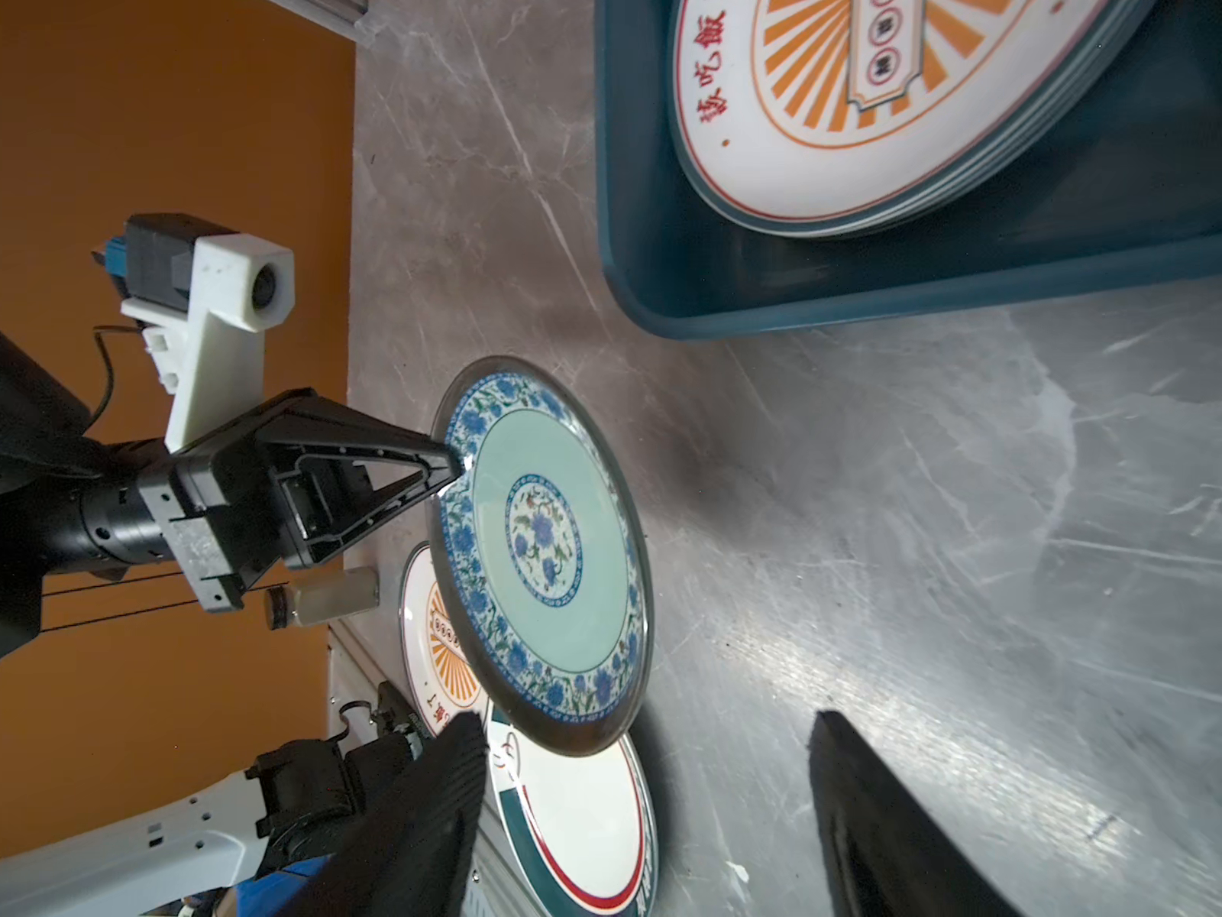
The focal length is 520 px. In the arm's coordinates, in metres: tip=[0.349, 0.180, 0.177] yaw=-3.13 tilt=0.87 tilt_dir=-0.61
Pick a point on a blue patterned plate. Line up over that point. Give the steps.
Blue patterned plate: pixel (544, 556)
Spot straight below the gripper: (911, 570)
Offset right in the image: about -0.115 m
Offset up in the image: about 0.005 m
Image right, in the arm's axes = (cos(yaw), sin(yaw)) = (cos(-3.13), sin(-3.13)) = (-1.000, -0.012)
Image up, in the arm's axes = (-sin(yaw), cos(yaw)) = (0.012, -1.000)
Move = offset right * image right + offset up * image up = -0.115 * (-1.000, -0.012) + 0.005 * (0.012, -1.000) = (0.115, -0.004) m
Goal = tip + move = (0.349, 0.180) + (0.115, -0.004) = (0.464, 0.176) m
Distance to move = sqrt(0.115^2 + (-0.004)^2) = 0.115 m
Lined up already (within 0.02 m)? 0.115 >= 0.02, so no
